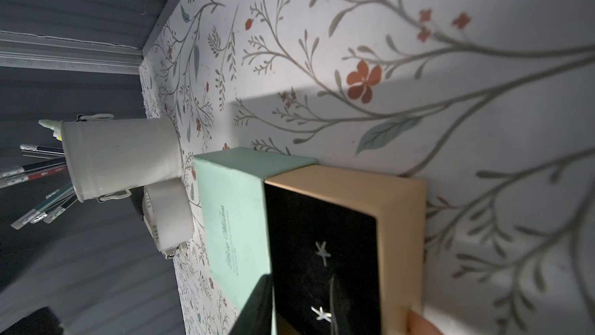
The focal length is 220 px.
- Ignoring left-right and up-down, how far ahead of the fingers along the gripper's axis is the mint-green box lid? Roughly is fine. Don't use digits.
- four centimetres
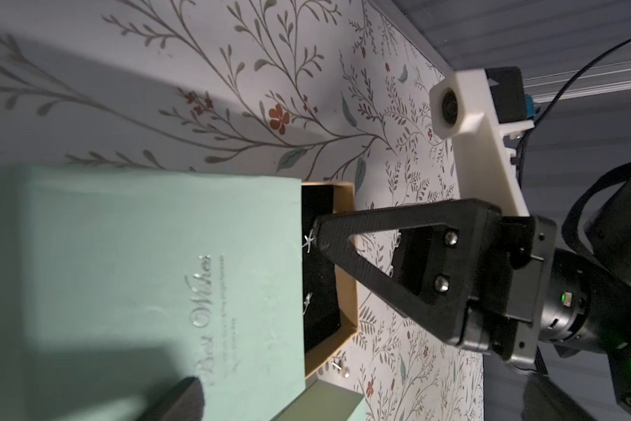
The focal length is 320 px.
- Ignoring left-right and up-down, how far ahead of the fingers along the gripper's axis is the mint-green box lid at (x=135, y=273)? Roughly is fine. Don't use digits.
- one centimetre
